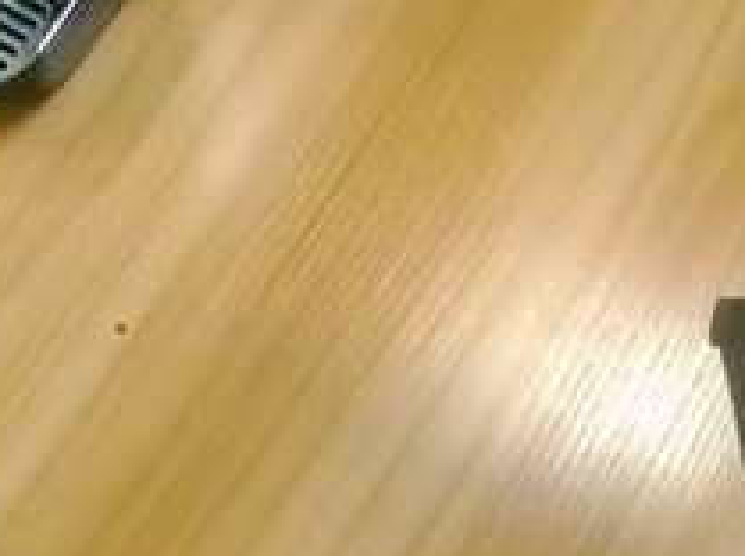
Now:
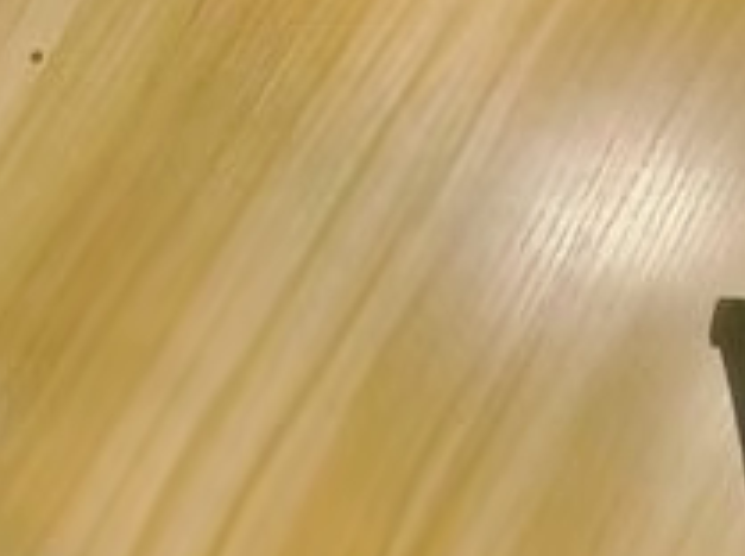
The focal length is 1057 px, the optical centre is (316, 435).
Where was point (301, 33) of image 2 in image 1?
[357, 320]
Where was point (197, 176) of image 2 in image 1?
[261, 444]
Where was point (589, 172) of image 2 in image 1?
[613, 456]
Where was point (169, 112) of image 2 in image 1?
[237, 384]
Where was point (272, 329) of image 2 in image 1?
out of view
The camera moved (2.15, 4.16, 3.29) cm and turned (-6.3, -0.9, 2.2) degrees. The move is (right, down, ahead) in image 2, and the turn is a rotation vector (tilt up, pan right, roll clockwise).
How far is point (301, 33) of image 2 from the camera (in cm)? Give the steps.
Same point in image 1: (357, 320)
Lens distortion: small
Without the rotation = (357, 320) rotated by (6.3, 0.9, -2.2) degrees = (368, 199)
Parallax in y = 199 - 33 = 166 px
Pixels from centre = 199 - 435 = -236 px
Depth = (focal length * move down - pixels from centre * move ahead) / parallax = (1057 * 4.16 - (-236) * 3.29) / 166 = (4397.12 - (-776.44)) / 166 = 5173.56 / 166 = 31.2 cm
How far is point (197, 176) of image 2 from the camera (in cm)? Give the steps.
Same point in image 1: (261, 444)
Lens distortion: small
Without the rotation = (261, 444) rotated by (6.3, 0.9, -2.2) degrees = (276, 329)
Parallax in y = 329 - 176 = 153 px
Pixels from centre = 329 - 435 = -106 px
Depth = (focal length * move down - pixels from centre * move ahead) / parallax = (1057 * 4.16 - (-106) * 3.29) / 153 = (4397.12 - (-348.74)) / 153 = 4745.86 / 153 = 31.0 cm
